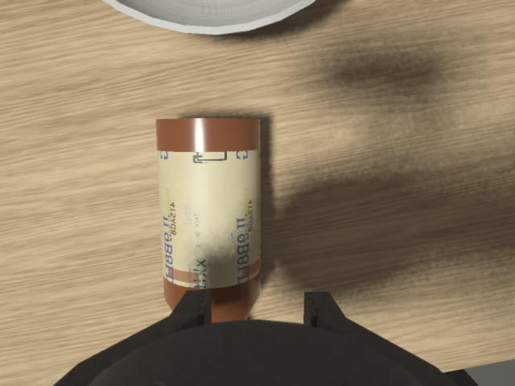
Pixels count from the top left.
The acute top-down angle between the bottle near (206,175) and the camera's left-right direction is 90°.
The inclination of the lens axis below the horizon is 80°.
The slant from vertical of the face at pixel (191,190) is 76°.
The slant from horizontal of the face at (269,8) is 58°.
